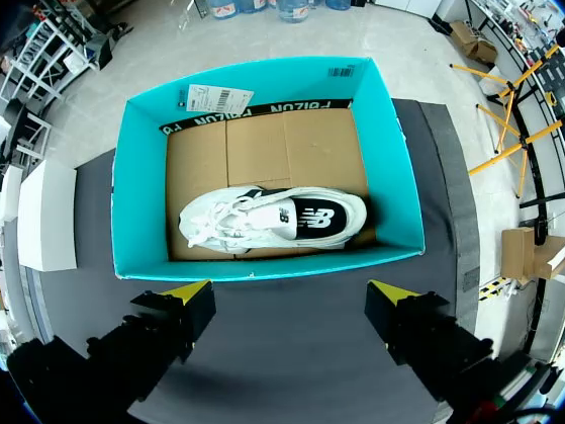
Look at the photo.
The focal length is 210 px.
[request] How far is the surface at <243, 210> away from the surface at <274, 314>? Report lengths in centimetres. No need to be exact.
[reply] approx 20 cm
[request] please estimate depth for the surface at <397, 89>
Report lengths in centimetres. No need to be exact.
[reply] 122 cm from the camera.
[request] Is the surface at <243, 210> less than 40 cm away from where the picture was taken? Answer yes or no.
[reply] yes
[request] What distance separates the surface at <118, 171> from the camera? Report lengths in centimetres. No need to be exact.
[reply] It's about 25 cm away.
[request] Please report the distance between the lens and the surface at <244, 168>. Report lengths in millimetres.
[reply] Maybe 383 mm.
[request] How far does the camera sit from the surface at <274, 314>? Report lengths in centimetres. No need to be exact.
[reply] The depth is 35 cm.
